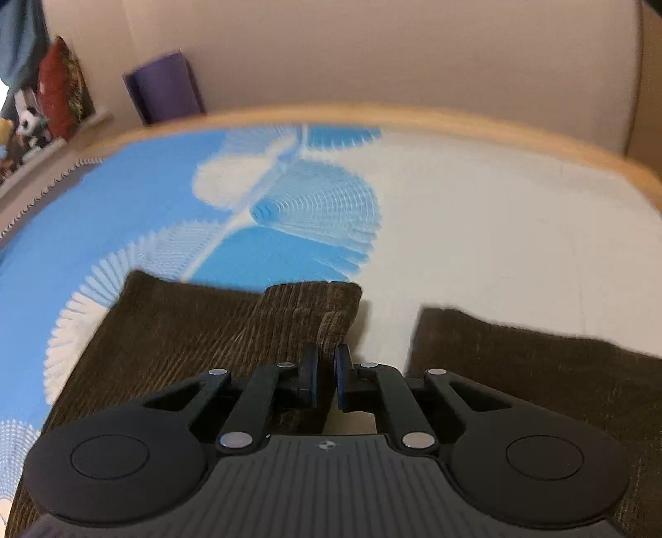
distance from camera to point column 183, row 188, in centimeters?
Close to 39.2 cm.
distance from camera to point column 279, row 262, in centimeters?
Close to 26.0 cm.
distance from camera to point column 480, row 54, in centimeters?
Close to 51.2 cm.
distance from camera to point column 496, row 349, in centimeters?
Close to 14.9 cm.
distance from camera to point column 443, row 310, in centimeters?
Close to 18.9 cm.
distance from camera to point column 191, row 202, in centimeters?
Close to 36.1 cm.
